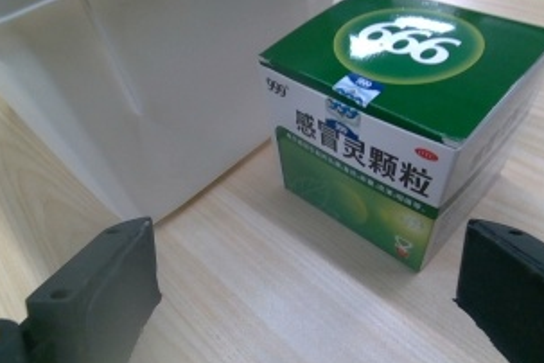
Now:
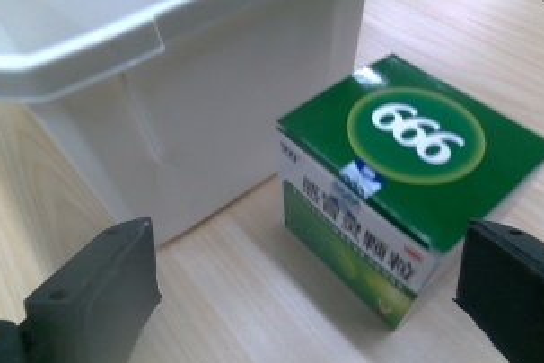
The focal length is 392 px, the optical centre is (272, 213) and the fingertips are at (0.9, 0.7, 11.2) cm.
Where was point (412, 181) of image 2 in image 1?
[411, 82]
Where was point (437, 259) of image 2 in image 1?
[455, 148]
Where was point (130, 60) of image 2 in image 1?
out of view
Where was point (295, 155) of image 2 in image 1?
[283, 87]
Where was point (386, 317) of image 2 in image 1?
[408, 256]
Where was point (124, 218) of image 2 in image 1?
[118, 203]
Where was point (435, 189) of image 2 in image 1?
[437, 85]
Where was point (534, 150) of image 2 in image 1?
[537, 38]
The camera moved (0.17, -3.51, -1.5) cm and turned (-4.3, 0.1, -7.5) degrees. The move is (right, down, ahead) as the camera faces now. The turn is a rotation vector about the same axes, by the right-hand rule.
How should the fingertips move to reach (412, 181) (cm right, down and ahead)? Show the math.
In image 1: (411, 82)
Lens distortion: small
Corrected for the turn = (411, 82) rotated by (4.3, -0.1, 7.5) degrees = (432, 69)
Shift in y = 69 - 181 = -112 px
Pixels from centre = 69 - 213 = -144 px
Depth = (focal length * move down - pixels from centre * move ahead) / shift = (392 * (-3.51) - (-144) * (-1.5)) / (-112) = (-1375.92 - 216) / (-112) = -1591.92 / (-112) = 14.2 cm
Right of the camera = (x - centre x) * depth / focal length = (412 - 272) * 14.2 / 392 = 5.1 cm
Down from the camera = (y - centre y) * depth / focal length = (181 - 213) * 14.2 / 392 = -1.2 cm
From the fingertips = (right, down, depth) - fingertips = (5.1, -1.2, 14.2) - (0.9, 0.7, 11.2) = (4.2, -1.9, 3.0) cm
Would the fingertips close on that exact spot? no
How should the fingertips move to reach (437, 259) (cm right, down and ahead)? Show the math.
In image 1: (455, 148)
Lens distortion: small
Corrected for the turn = (455, 148) rotated by (4.3, -0.1, 7.5) degrees = (465, 142)
Shift in y = 142 - 259 = -117 px
Pixels from centre = 142 - 213 = -71 px
Depth = (focal length * move down - pixels from centre * move ahead) / shift = (392 * (-3.51) - (-71) * (-1.5)) / (-117) = (-1375.92 - 106.5) / (-117) = -1482.42 / (-117) = 12.7 cm
Right of the camera = (x - centre x) * depth / focal length = (437 - 272) * 12.7 / 392 = 5.3 cm
Down from the camera = (y - centre y) * depth / focal length = (259 - 213) * 12.7 / 392 = 1.5 cm
From the fingertips = (right, down, depth) - fingertips = (5.3, 1.5, 12.7) - (0.9, 0.7, 11.2) = (4.4, 0.8, 1.5) cm
Would the fingertips close on that exact spot? maybe
